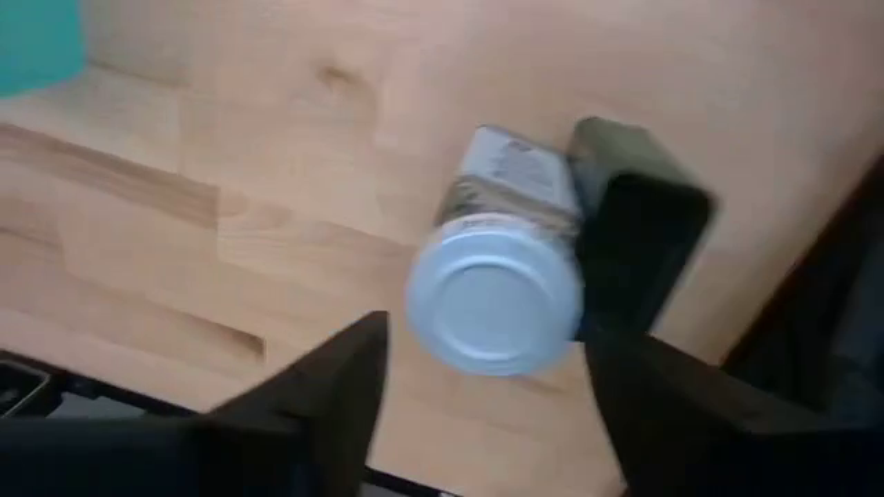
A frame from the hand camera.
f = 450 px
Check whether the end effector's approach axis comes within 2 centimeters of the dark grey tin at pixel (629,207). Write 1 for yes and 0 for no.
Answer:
0
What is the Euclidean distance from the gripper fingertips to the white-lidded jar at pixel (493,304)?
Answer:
8 millimeters
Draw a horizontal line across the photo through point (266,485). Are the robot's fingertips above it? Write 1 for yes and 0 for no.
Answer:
1
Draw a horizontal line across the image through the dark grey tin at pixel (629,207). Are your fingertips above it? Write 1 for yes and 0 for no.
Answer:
0
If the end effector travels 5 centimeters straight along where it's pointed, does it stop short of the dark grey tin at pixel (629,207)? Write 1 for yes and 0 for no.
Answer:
0
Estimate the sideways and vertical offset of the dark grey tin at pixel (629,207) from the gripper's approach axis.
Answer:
40 millimeters right; 24 millimeters up
